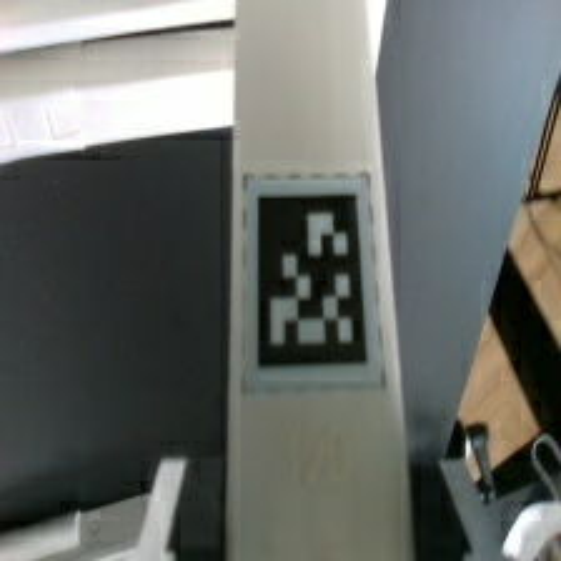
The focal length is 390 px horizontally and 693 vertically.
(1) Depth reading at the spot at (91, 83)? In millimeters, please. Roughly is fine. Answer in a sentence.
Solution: From the lens, the spot at (91, 83) is about 215 millimetres away.
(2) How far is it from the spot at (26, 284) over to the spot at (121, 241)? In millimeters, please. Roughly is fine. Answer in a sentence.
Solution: Taking depth into account, the spot at (26, 284) and the spot at (121, 241) are 71 millimetres apart.
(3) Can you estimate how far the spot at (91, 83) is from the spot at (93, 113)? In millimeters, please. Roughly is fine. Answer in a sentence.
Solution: The distance separating the spot at (93, 113) and the spot at (91, 83) is roughly 9 millimetres.
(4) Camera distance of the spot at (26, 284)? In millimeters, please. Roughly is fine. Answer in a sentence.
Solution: Looking through the camera, the spot at (26, 284) is about 292 millimetres away.
